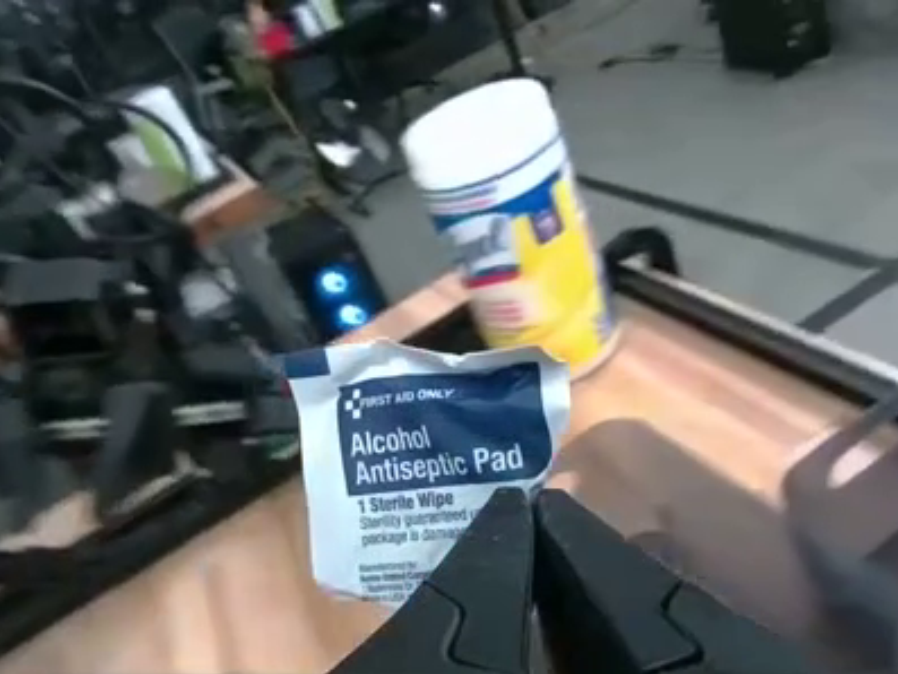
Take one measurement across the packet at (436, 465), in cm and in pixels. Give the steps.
Real span ≈ 4.3 cm
Edge pixels: (305, 483), (556, 449)
Apparent span = √((556 − 305)² + (483 − 449)²) = 253 px
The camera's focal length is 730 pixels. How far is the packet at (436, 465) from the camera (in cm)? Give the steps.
Distance = focal length × real span / apparent span = 730 × 4.3 / 253 = 12.4 cm
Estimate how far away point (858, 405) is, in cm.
45.5
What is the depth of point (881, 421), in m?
0.352
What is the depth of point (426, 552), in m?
0.120
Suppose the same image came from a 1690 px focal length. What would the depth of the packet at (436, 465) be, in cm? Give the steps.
Distance = focal length × real span / apparent span = 1690 × 4.3 / 253 = 28.7 cm
